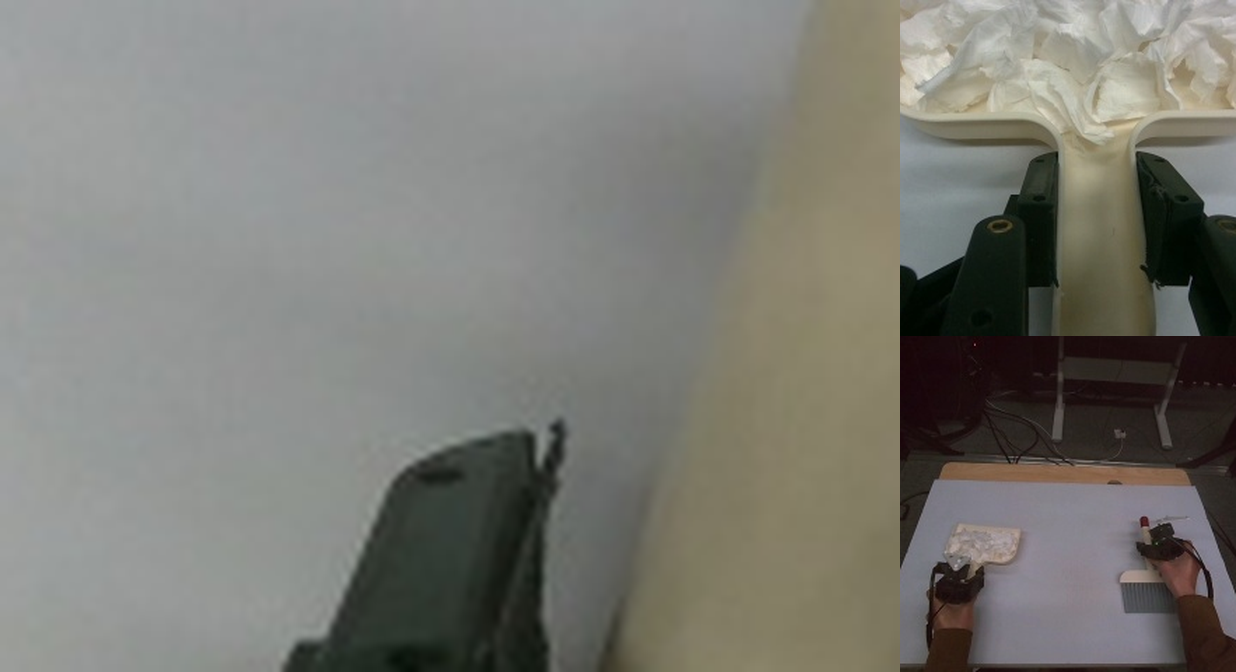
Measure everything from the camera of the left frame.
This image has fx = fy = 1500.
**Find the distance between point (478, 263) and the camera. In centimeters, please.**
That's 13 centimeters.

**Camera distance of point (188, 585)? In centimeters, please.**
Estimated at 12 centimeters.

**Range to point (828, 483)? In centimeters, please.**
That's 8 centimeters.

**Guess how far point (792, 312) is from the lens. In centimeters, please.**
8 centimeters from the camera.

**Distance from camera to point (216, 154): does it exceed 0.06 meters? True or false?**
True.

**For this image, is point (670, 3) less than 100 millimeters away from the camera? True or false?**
False.

